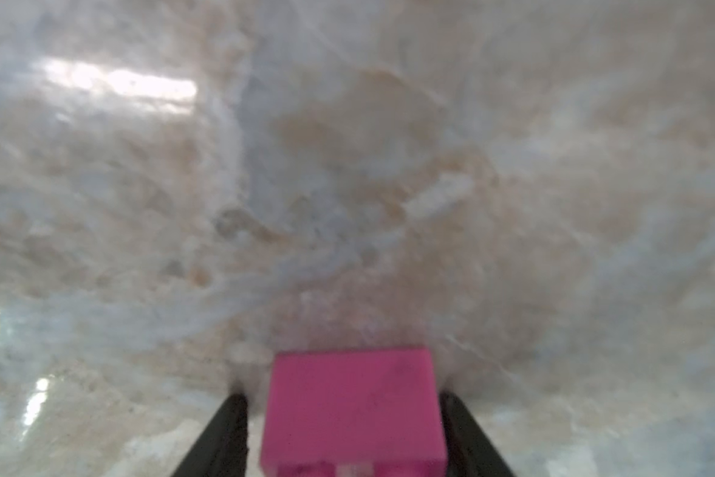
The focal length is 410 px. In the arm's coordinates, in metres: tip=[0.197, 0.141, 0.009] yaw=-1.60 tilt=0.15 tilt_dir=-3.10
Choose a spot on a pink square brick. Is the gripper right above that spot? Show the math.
Pink square brick: pixel (352, 406)
Where the gripper would land: (352, 417)
Offset right in the image ≈ -0.001 m
Offset up in the image ≈ 0.021 m
Image right, in the arm's axes = (cos(yaw), sin(yaw)) = (cos(-1.60), sin(-1.60)) = (-0.029, -1.000)
Image up, in the arm's axes = (-sin(yaw), cos(yaw)) = (1.000, -0.029)
Move = offset right · image right + offset up · image up = -0.001 · (-0.029, -1.000) + 0.021 · (1.000, -0.029) = (0.021, 0.000) m
Goal = tip + move = (0.197, 0.141) + (0.021, 0.000) = (0.218, 0.141) m
Distance to move = √(0.021² + 0.000²) = 0.021 m
Lined up (within 0.02 m)? 0.021 ≥ 0.02, so no
